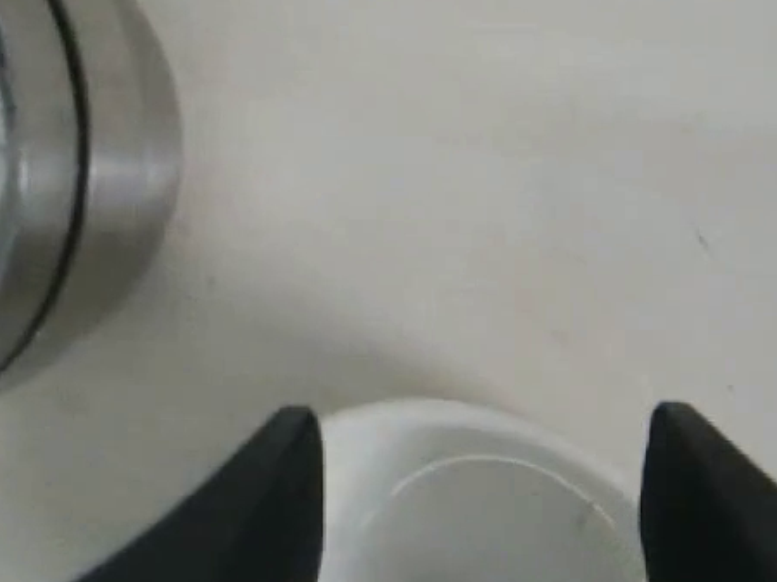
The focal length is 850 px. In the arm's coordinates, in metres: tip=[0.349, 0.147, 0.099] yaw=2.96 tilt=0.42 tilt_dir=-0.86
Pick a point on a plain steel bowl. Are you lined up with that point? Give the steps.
Plain steel bowl: pixel (56, 97)
Going straight down, the gripper lands at: (606, 331)
Gap right in the picture: about -0.105 m
Gap up in the picture: about 0.054 m
Picture right, in the arm's axes = (cos(yaw), sin(yaw)) = (cos(2.96), sin(2.96)) = (-0.984, 0.181)
Picture up, in the arm's axes = (-sin(yaw), cos(yaw)) = (-0.181, -0.984)
Move = gap right * picture right + gap up * picture up = -0.105 * (-0.984, 0.181) + 0.054 * (-0.181, -0.984) = (0.094, -0.072) m
Target = tip + move = (0.349, 0.147) + (0.094, -0.072) = (0.443, 0.075) m
Distance to move = sqrt(0.094^2 + (-0.072)^2) = 0.118 m
Lined up (within 0.02 m)? 0.118 >= 0.02, so no
